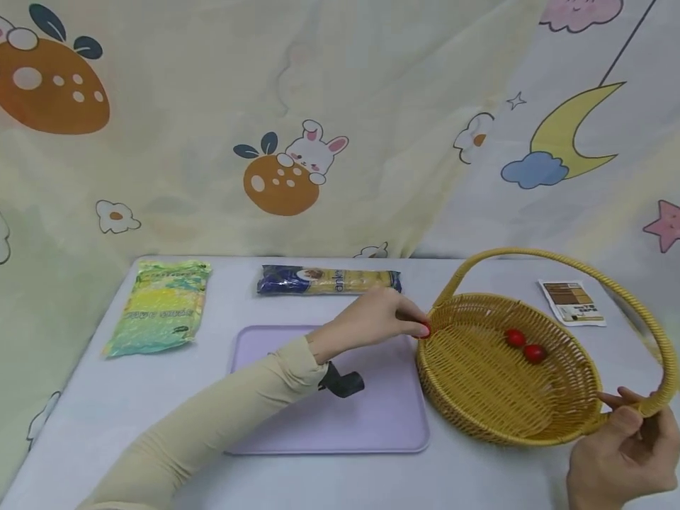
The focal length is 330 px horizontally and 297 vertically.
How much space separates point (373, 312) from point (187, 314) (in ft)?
1.157

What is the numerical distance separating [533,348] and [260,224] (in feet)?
1.768

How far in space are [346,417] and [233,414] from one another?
0.194 meters

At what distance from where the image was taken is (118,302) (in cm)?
59.6

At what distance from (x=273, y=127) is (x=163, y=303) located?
15.32 inches

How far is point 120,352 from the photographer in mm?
519

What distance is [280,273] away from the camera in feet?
2.123

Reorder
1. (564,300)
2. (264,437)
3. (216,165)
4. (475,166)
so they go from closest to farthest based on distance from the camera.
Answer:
(264,437)
(216,165)
(475,166)
(564,300)

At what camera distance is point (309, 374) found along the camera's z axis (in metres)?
0.367

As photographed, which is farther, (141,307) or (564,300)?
(564,300)

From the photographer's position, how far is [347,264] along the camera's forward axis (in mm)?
714

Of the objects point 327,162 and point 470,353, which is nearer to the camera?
point 327,162

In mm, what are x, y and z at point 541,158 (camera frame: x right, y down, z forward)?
(337, -181, 576)

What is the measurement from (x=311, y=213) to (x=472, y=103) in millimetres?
318

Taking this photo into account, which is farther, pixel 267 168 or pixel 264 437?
pixel 267 168

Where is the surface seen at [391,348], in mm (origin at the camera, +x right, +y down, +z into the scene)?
(88, 182, 581)

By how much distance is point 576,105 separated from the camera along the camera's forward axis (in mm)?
509

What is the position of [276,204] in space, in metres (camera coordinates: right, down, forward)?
(-0.114, -0.102, 0.589)

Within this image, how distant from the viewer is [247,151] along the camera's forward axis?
51.7 centimetres

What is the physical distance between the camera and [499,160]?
1.905 ft

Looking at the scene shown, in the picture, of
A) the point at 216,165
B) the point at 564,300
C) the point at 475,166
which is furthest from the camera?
the point at 564,300

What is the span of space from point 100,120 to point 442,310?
629 millimetres

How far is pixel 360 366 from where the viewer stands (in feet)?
1.782
